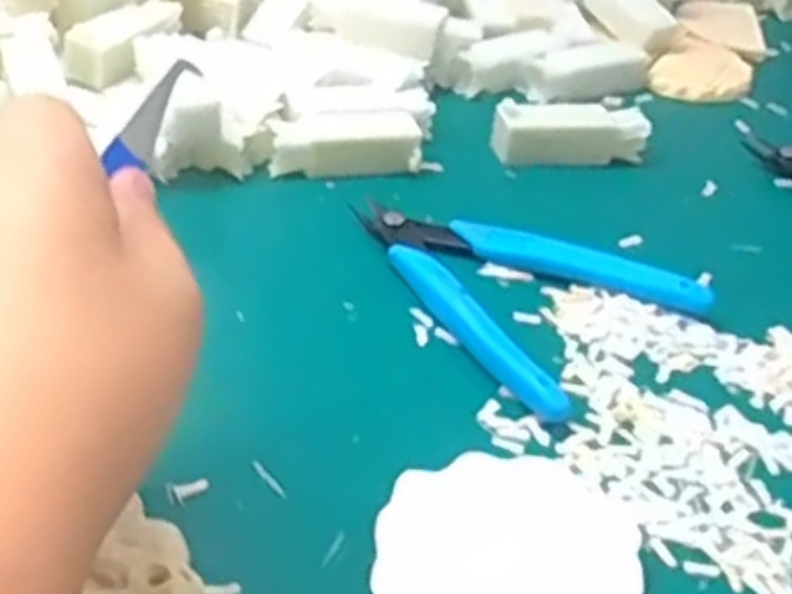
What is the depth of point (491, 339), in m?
0.37
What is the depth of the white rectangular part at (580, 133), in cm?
46.7
